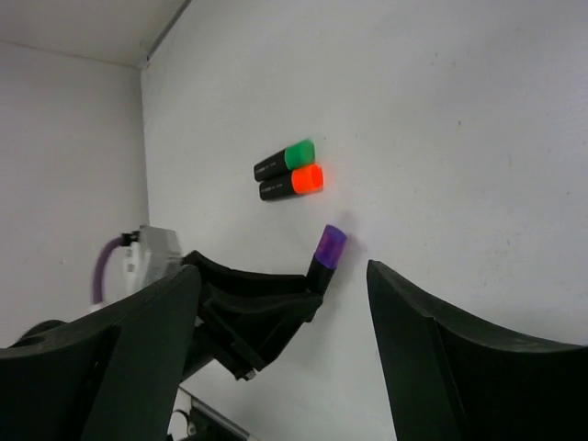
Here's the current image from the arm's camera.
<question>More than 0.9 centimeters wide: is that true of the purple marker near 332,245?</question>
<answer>yes</answer>
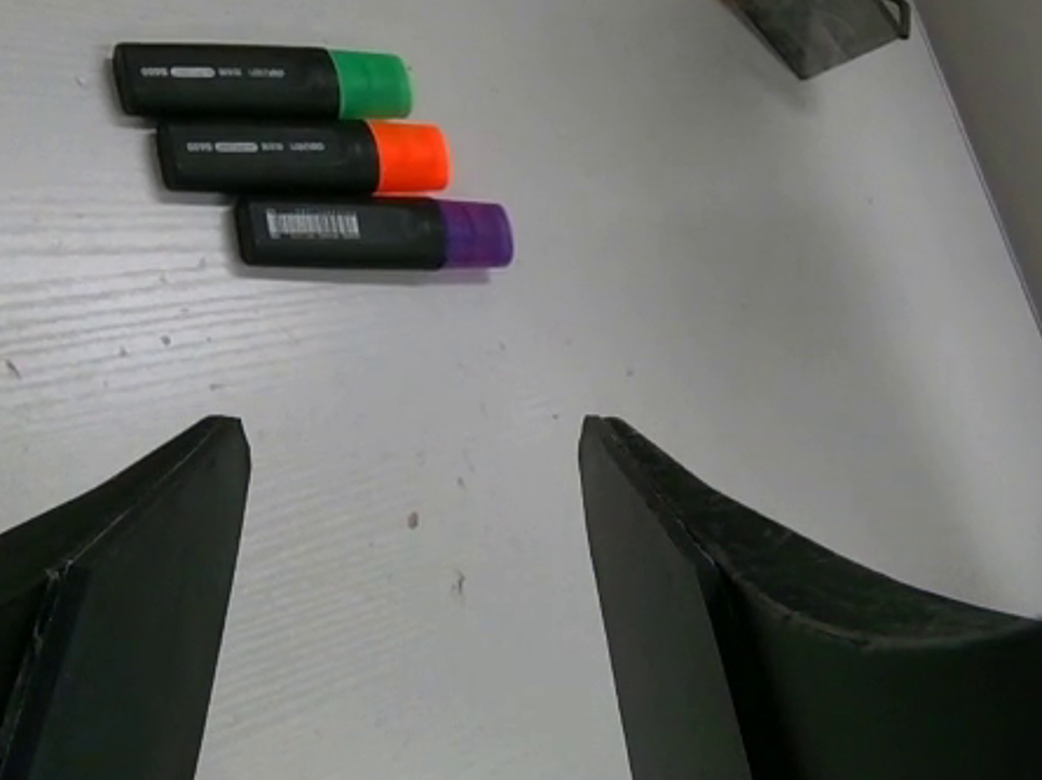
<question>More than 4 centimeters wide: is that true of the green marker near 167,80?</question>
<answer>no</answer>
